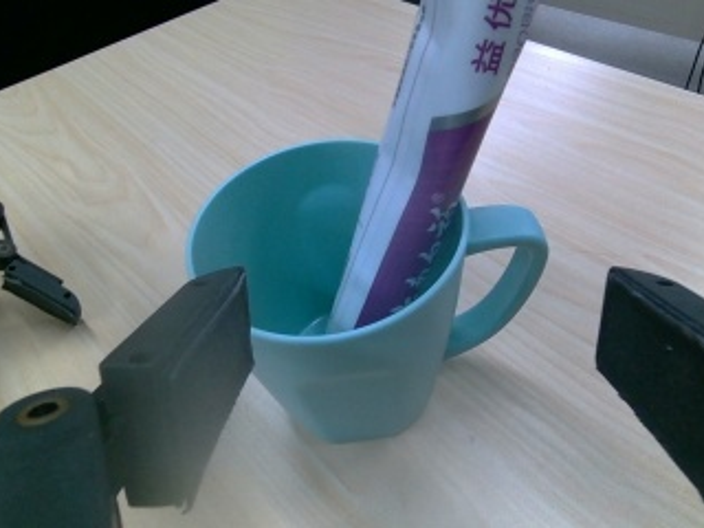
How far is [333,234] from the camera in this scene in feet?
0.675

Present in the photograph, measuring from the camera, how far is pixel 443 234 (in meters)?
0.157

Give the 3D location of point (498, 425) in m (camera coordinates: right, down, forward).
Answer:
(0.063, 0.069, 0.201)

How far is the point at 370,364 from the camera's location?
0.141 metres

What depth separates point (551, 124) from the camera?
0.336m

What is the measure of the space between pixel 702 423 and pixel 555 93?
1.148ft

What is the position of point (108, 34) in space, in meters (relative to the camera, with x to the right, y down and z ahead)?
(-0.383, -0.364, 0.776)

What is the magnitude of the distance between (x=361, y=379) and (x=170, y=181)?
251mm

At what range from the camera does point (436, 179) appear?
0.450 feet

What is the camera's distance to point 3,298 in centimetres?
28.7

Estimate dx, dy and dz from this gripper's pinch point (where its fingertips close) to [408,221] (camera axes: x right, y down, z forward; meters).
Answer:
(0.002, -0.020, 0.036)

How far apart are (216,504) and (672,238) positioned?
0.265 m

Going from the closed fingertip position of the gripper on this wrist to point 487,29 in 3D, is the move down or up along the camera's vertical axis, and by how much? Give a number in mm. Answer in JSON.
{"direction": "up", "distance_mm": 63}

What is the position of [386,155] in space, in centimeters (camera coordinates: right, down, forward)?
(1.0, -3.3, 14.4)

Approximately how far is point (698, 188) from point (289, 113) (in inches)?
11.51

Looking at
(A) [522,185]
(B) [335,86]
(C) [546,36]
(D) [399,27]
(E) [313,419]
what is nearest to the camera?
(E) [313,419]

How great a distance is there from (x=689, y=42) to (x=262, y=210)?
1711 mm

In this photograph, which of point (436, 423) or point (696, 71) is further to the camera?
point (696, 71)

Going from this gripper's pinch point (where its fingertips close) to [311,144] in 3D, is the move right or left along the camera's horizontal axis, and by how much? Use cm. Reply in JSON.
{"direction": "left", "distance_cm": 3.1}

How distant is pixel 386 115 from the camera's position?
1.216 ft

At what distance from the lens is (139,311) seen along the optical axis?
26.6 centimetres

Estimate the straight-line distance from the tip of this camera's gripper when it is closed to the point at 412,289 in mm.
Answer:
53

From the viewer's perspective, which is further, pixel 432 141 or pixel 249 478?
pixel 249 478

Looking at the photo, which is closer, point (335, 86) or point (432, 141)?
point (432, 141)

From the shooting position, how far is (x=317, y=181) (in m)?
0.189

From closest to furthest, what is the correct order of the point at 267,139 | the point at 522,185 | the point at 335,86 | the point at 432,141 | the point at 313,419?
the point at 432,141
the point at 313,419
the point at 522,185
the point at 267,139
the point at 335,86

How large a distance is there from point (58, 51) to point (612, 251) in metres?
0.840
